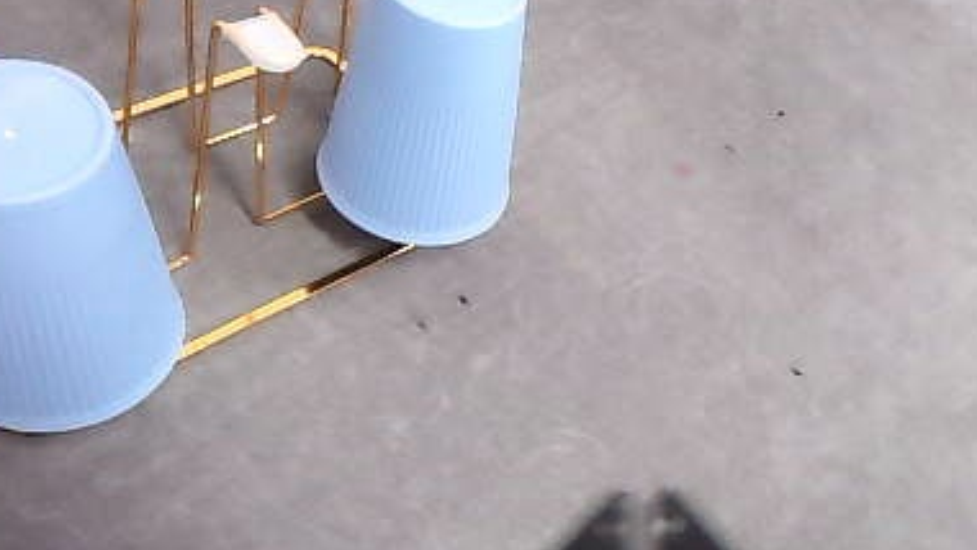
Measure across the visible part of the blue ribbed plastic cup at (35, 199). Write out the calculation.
Actual span: about 12.6 cm
Endpoints: (15, 60), (69, 428)
Span in the image = sqrt((69 - 15)^2 + (428 - 60)^2) = 372 px
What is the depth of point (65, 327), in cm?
36.7
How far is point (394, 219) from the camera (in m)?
0.488
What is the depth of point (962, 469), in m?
0.564
